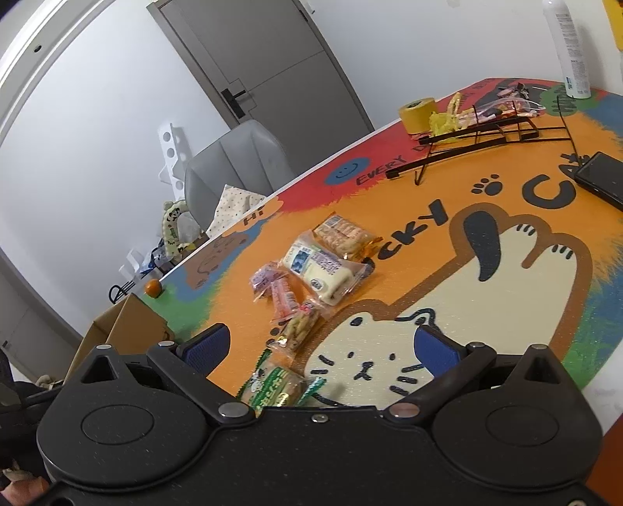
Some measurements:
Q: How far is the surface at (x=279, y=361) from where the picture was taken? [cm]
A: 27.3
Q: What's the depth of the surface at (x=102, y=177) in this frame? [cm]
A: 168.3
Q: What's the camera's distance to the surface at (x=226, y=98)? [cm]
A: 168.9
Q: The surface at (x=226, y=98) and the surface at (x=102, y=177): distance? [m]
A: 1.103
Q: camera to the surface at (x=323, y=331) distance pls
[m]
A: 0.276
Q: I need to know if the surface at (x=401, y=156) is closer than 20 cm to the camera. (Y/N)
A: N
